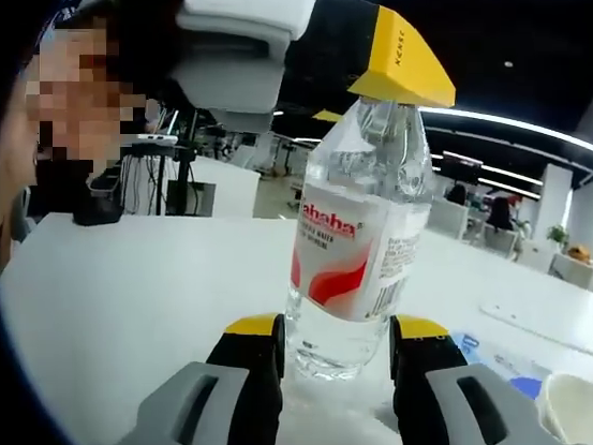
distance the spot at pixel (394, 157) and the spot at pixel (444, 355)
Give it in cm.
8 cm
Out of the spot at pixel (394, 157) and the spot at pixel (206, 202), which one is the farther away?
the spot at pixel (206, 202)
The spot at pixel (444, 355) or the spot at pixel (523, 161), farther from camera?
the spot at pixel (523, 161)
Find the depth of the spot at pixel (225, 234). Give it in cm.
38 cm
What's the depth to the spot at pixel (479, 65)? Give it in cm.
170 cm
